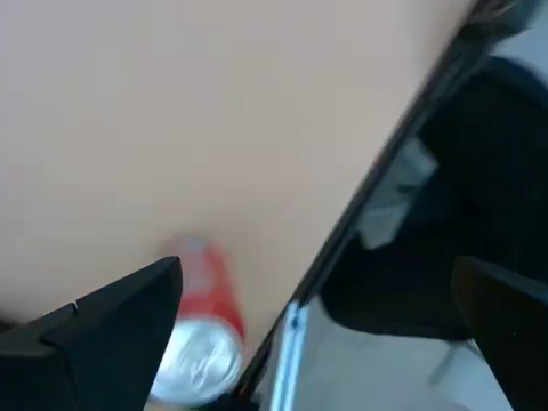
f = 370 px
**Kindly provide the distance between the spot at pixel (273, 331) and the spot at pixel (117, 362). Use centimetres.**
Somewhere around 31 cm.

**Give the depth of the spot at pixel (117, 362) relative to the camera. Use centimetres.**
Estimated at 7 cm.

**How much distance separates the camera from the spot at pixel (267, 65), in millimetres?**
Maybe 316 mm.

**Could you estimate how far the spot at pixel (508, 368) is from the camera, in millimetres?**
The depth is 83 mm.

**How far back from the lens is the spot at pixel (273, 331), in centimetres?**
Looks like 37 cm.

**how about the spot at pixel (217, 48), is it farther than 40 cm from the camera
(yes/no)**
No

